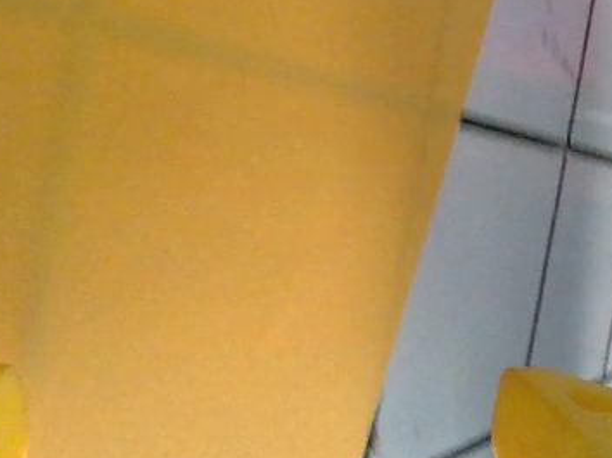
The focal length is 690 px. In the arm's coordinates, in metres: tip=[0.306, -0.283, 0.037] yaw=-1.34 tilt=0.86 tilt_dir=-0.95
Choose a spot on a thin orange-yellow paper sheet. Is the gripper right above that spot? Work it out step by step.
Thin orange-yellow paper sheet: pixel (90, 31)
Going straight down, the gripper lands at: (133, 337)
Offset right in the picture ≈ -0.007 m
Offset up in the picture ≈ 0.050 m
Picture right, in the arm's axes = (cos(yaw), sin(yaw)) = (cos(-1.34), sin(-1.34)) = (0.229, -0.973)
Picture up, in the arm's axes = (-sin(yaw), cos(yaw)) = (0.973, 0.229)
Move = offset right · picture right + offset up · picture up = -0.007 · (0.229, -0.973) + 0.050 · (0.973, 0.229) = (0.047, 0.018) m
Target = tip + move = (0.306, -0.283) + (0.047, 0.018) = (0.353, -0.265) m
Distance to move = √(0.047² + 0.018²) = 0.050 m
Lined up (within 0.02 m)? 0.050 ≥ 0.02, so no
